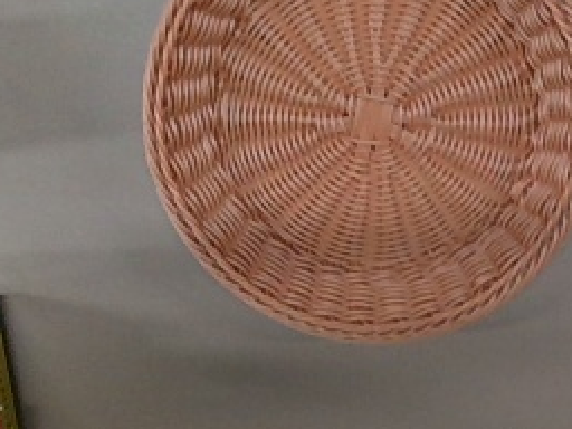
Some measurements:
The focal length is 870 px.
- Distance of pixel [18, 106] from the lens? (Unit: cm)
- around 64.5 centimeters
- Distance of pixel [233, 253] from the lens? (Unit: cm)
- around 60.3 centimeters
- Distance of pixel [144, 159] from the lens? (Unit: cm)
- around 64.1 centimeters
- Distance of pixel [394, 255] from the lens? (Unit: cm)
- around 61.4 centimeters
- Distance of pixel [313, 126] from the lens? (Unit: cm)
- around 60.5 centimeters
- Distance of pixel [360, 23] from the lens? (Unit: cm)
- around 58.5 centimeters
